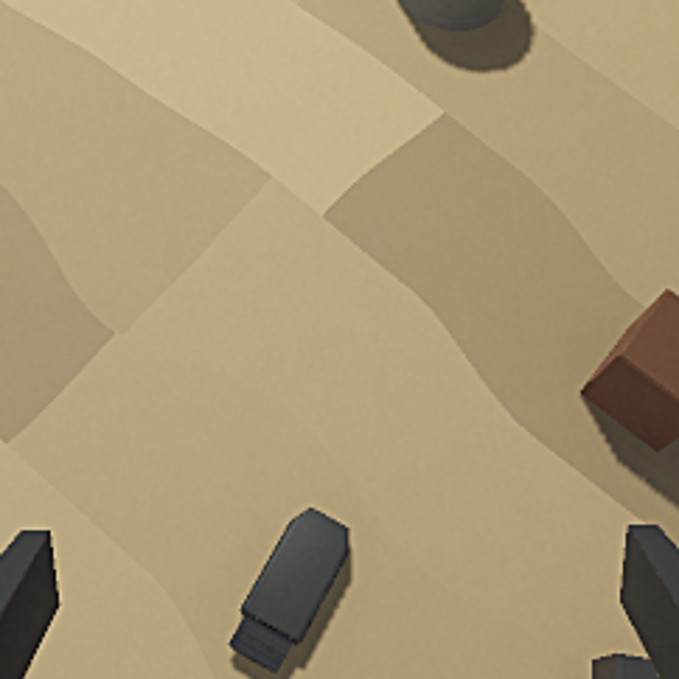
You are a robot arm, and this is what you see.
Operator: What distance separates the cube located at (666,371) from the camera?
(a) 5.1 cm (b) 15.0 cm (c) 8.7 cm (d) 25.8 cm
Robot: d
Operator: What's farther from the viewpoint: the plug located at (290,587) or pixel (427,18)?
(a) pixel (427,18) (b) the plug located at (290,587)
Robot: a
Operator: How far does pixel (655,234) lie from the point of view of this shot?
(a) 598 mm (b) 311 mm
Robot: b
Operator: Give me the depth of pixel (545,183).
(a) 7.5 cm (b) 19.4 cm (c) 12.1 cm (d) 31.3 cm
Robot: d
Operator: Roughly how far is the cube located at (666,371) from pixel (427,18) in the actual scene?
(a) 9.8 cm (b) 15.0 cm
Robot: b
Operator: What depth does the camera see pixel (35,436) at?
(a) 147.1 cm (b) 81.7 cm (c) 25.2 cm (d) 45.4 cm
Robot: c
